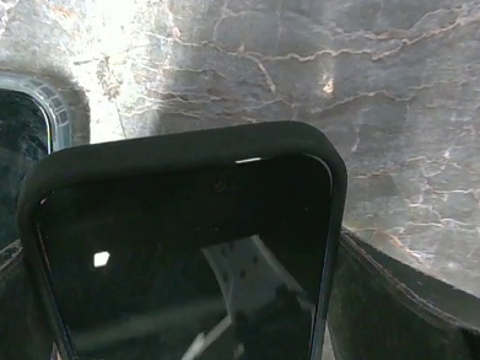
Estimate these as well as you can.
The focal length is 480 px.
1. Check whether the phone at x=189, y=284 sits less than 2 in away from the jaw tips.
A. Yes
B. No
A. Yes
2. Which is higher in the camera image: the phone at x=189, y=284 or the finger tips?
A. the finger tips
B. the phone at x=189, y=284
A. the finger tips
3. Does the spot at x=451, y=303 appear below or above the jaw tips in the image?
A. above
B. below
B. below
